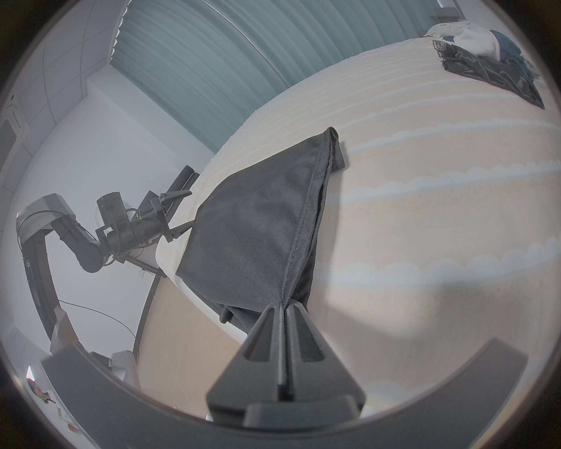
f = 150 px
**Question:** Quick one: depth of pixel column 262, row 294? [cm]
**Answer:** Looks like 11.8 centimeters.

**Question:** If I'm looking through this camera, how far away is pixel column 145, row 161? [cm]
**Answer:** Close to 161.1 centimeters.

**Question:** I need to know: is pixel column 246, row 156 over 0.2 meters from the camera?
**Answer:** Yes.

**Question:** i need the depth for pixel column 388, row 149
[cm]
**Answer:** Its depth is about 13.0 centimeters.

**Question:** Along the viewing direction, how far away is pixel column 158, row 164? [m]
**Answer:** It's roughly 1.738 meters from the lens.

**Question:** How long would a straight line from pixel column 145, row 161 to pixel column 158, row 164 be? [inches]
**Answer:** Close to 7.6 inches.

